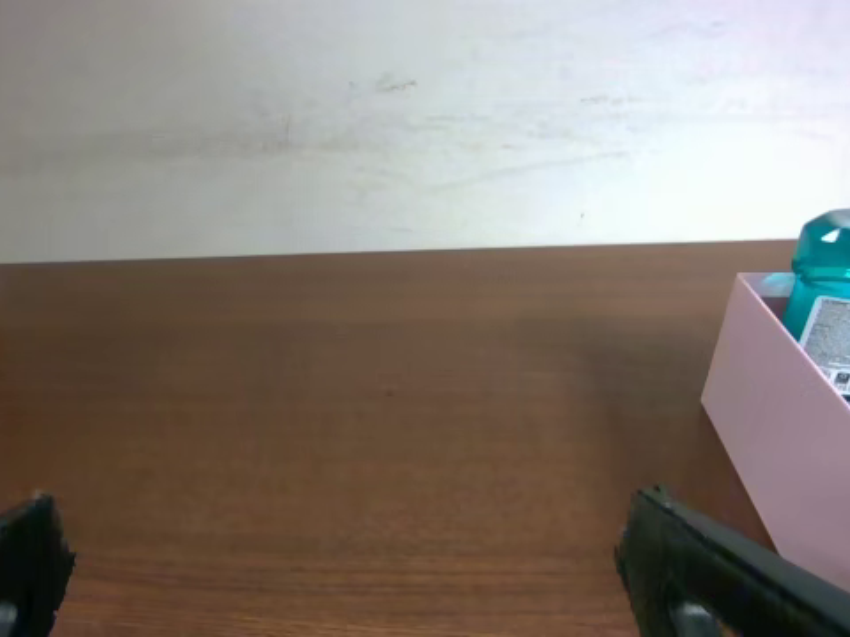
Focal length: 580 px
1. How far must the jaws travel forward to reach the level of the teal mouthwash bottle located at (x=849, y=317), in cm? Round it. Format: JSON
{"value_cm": 19}
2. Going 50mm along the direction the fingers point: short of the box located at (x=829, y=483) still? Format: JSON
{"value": true}
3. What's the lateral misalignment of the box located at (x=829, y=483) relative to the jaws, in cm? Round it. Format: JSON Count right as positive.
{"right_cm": 20}
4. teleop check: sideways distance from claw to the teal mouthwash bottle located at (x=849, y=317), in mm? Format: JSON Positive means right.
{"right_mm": 251}
